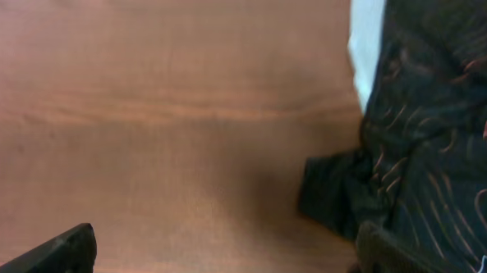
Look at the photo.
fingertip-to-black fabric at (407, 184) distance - 23.8 cm
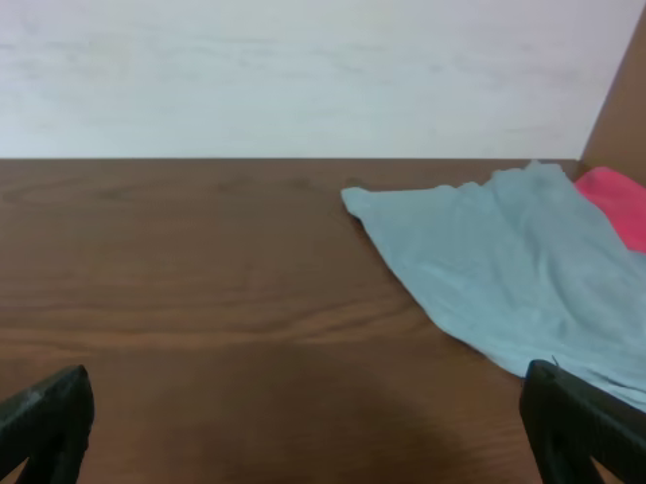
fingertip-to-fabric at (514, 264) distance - 36.5 cm
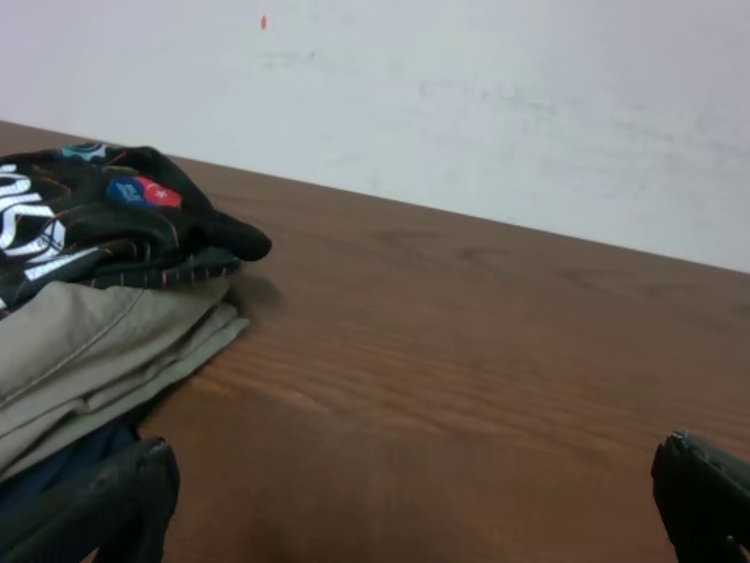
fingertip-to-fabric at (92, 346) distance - 21.1 cm
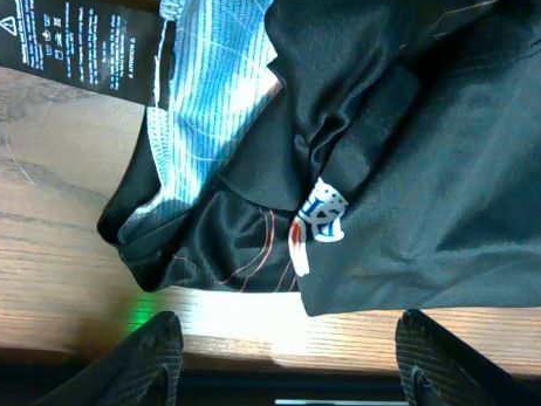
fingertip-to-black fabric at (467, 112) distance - 9.1 cm
